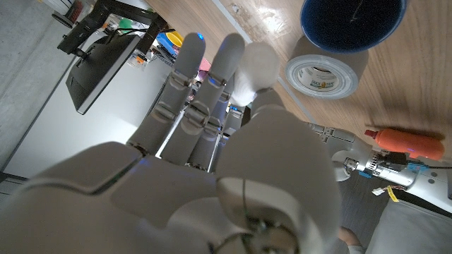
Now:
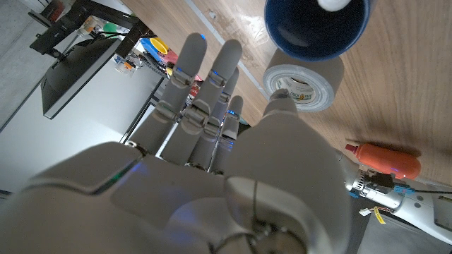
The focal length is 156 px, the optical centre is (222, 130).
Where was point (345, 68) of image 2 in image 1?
[369, 55]
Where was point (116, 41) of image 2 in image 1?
[135, 37]
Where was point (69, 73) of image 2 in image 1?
[95, 70]
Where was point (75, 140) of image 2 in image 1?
[95, 134]
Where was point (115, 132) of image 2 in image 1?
[131, 125]
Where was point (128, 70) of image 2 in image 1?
[140, 64]
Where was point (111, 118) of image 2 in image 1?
[126, 111]
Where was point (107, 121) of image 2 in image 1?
[123, 115]
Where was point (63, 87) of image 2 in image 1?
[91, 85]
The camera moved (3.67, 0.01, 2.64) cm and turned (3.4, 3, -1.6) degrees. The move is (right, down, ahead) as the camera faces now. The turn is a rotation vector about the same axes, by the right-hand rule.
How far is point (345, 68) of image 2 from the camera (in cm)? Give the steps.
Match in image 1: (369, 55)
Lens distortion: small, but non-square pixels can throw off triangulation
Estimated depth ≈ 27.0 cm
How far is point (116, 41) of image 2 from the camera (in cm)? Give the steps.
Match in image 1: (135, 37)
Lens distortion: small, but non-square pixels can throw off triangulation
Estimated depth ≈ 62.3 cm
